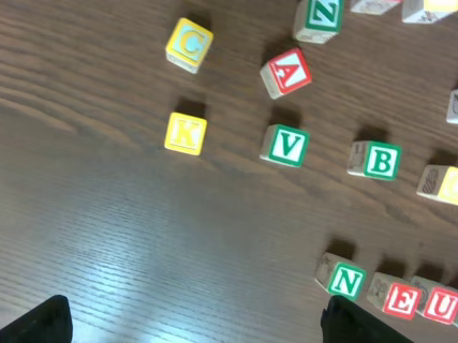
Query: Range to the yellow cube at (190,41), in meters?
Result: It's about 0.279 meters away.
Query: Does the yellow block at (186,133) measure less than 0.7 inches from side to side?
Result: No.
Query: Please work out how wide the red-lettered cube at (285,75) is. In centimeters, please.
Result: Around 3.7 centimeters, I'd say.
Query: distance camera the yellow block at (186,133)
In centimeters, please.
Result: Roughly 28.8 centimeters.
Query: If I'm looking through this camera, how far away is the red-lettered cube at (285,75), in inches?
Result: It's about 11.2 inches away.
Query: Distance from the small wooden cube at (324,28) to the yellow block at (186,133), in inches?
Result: Around 5.6 inches.
